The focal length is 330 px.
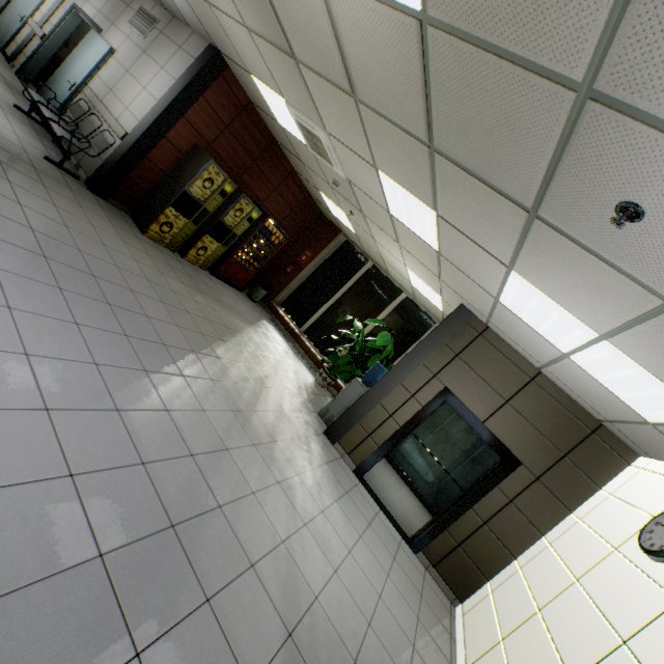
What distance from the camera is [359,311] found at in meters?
9.30

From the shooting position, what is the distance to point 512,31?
1.54m

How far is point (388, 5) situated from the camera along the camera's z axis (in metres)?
2.02

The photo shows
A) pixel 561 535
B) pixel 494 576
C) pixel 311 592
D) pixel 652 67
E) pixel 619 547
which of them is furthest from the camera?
pixel 494 576

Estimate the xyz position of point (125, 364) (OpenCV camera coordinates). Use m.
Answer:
(-1.93, 0.30, 3.09)

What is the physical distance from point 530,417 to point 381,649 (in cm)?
359

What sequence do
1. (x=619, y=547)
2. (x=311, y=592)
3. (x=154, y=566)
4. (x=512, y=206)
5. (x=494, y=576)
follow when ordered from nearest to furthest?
(x=154, y=566)
(x=512, y=206)
(x=311, y=592)
(x=619, y=547)
(x=494, y=576)

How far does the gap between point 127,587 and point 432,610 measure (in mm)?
3955

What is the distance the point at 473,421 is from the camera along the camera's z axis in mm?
5156

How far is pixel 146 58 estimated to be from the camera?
6289 millimetres

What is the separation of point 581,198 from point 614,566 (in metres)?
3.47

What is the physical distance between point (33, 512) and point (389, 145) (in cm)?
388

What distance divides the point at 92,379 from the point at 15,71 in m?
10.2

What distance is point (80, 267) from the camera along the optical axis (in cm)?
375

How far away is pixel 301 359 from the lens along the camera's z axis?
8867mm

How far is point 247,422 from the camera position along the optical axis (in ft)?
13.3

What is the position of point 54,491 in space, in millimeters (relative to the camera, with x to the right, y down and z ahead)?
(-1528, 877, 1828)

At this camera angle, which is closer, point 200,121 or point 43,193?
point 43,193

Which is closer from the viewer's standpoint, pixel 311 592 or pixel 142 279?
pixel 311 592

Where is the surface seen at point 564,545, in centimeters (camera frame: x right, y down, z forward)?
(284, 260, 405)

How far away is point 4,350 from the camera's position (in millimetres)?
2236

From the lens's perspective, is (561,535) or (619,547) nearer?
(619,547)

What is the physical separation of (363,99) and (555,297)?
254cm
